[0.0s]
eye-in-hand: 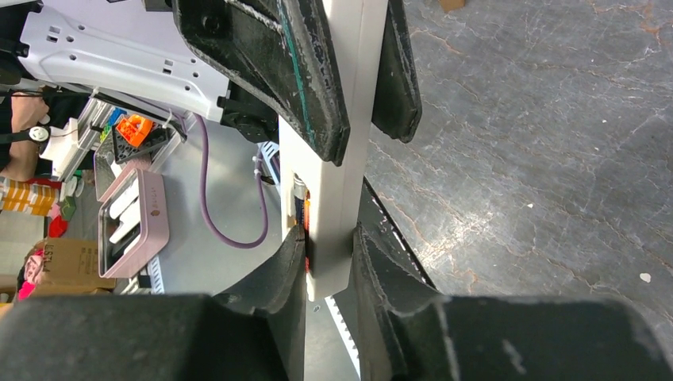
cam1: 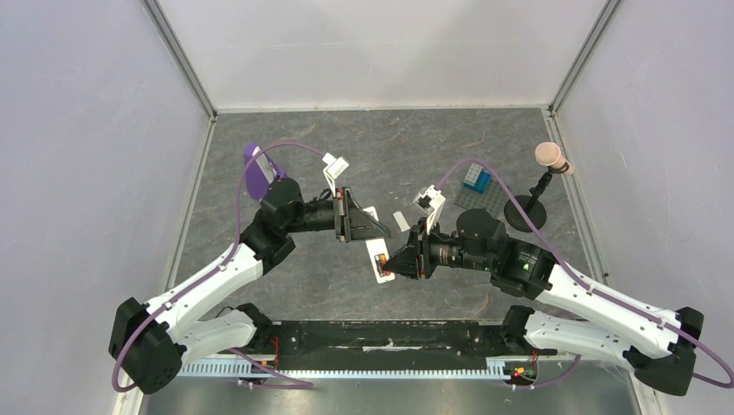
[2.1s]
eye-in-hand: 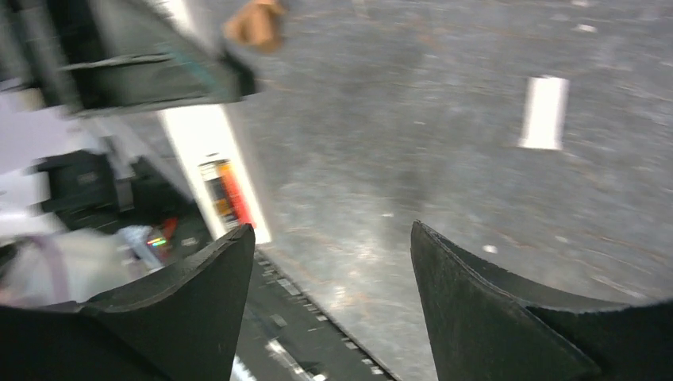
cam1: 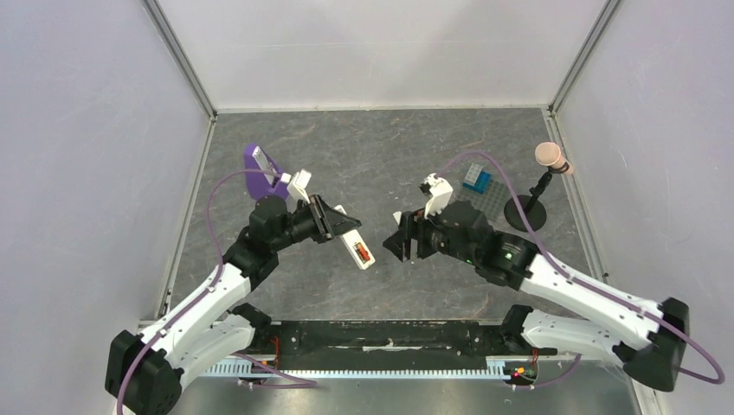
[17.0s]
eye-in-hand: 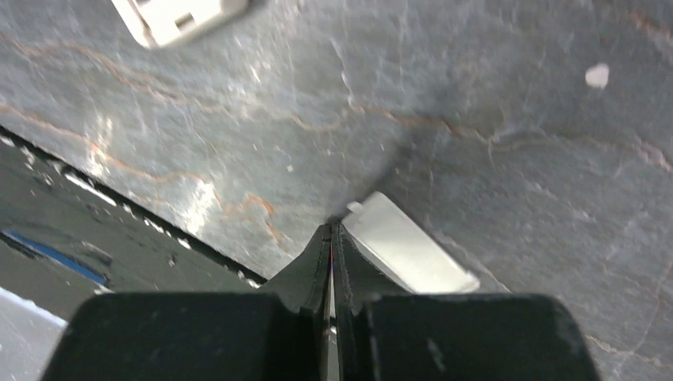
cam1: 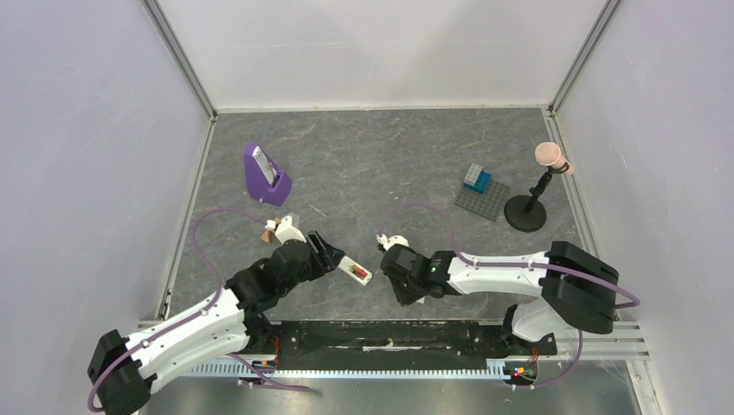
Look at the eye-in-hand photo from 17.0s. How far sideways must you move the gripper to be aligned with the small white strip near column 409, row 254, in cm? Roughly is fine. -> 3 cm right.
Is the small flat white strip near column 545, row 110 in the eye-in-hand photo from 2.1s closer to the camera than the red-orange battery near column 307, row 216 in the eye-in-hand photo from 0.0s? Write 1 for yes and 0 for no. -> 0
